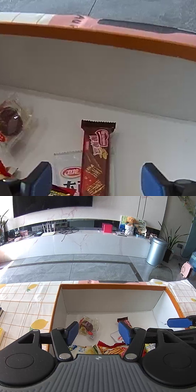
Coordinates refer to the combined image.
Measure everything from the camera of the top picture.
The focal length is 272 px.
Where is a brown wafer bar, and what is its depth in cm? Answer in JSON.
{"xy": [95, 179], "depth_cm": 24.5}
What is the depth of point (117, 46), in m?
0.227
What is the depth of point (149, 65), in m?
0.234
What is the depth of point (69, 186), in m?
0.251
